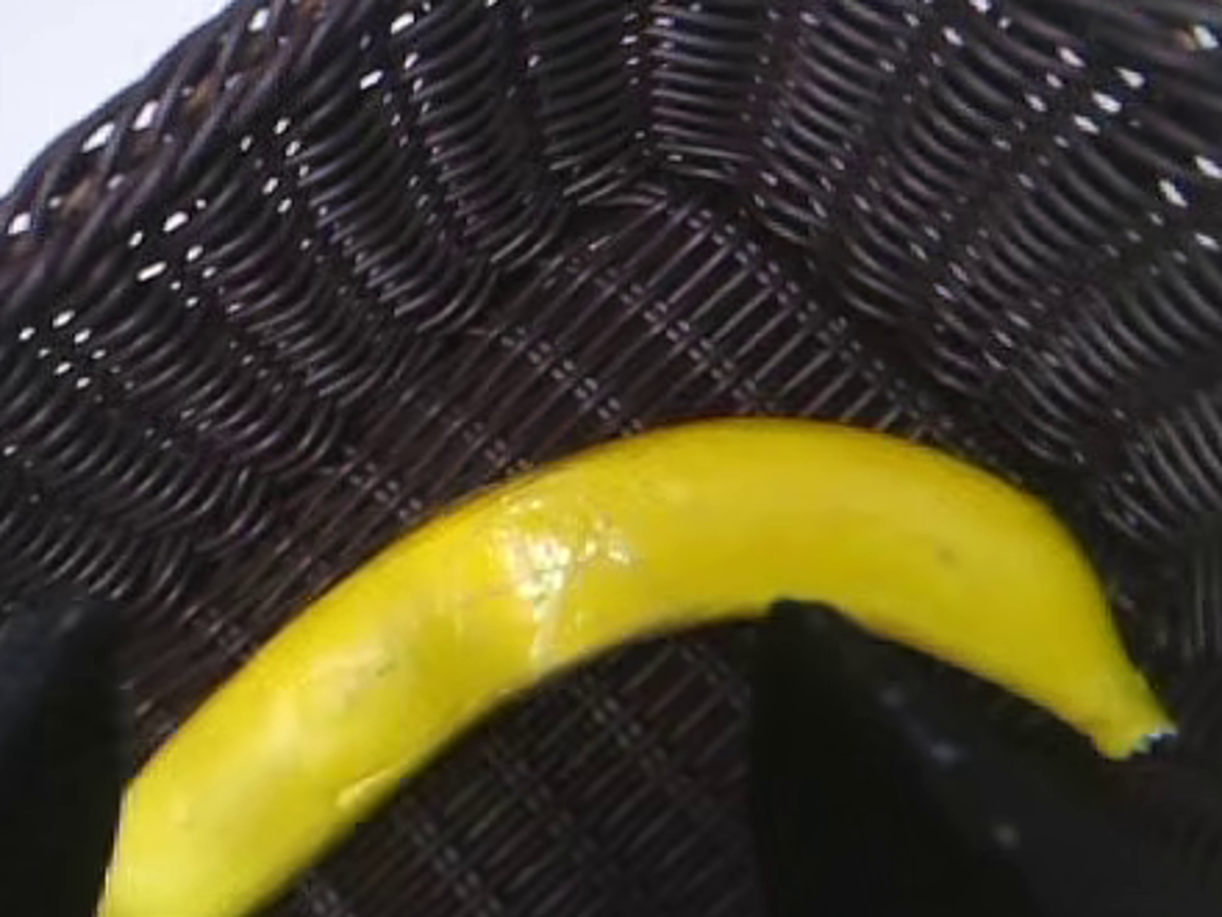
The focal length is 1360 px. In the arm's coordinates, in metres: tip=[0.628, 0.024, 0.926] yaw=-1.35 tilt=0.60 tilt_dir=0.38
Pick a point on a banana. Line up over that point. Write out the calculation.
Banana: at (970, 579)
Going straight down, the gripper lands at: (494, 685)
Gap right in the image ≈ 0.076 m
Gap up in the image ≈ 0.018 m
Image right, in the arm's axes = (cos(yaw), sin(yaw)) = (cos(-1.35), sin(-1.35)) = (0.219, -0.976)
Image up, in the arm's axes = (-sin(yaw), cos(yaw)) = (0.976, 0.219)
Move = gap right × image right + gap up × image up = 0.076 × (0.219, -0.976) + 0.018 × (0.976, 0.219) = (0.034, -0.070) m
Goal = tip + move = (0.628, 0.024) + (0.034, -0.070) = (0.662, -0.046) m
Length of the move = √(0.034² + (-0.070)²) = 0.078 m
Already lined up (within 0.02 m)? 0.078 ≥ 0.02, so no
